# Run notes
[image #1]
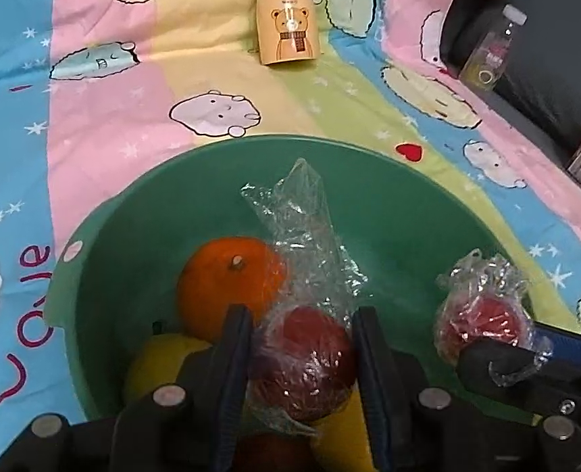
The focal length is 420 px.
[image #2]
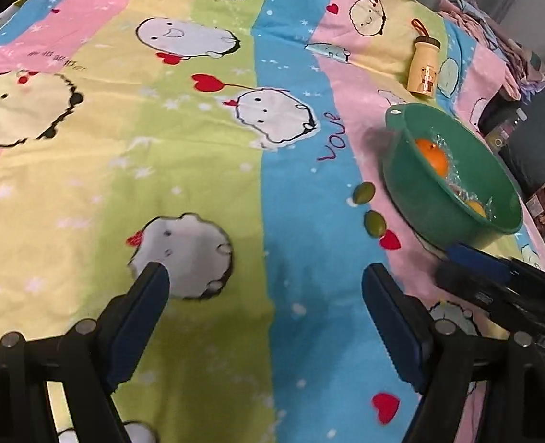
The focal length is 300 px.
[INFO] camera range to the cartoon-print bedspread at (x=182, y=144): 0.25 meters
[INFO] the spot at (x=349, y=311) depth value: 0.21 meters
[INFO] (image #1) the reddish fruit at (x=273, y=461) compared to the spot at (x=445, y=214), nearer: the reddish fruit at (x=273, y=461)
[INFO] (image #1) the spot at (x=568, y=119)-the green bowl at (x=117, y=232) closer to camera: the green bowl at (x=117, y=232)
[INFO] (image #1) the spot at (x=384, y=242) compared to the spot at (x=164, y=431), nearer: the spot at (x=164, y=431)
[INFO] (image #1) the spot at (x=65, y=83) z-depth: 0.36 meters
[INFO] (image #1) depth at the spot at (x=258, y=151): 0.22 meters
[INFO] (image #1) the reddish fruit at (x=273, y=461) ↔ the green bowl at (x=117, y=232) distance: 0.12 meters
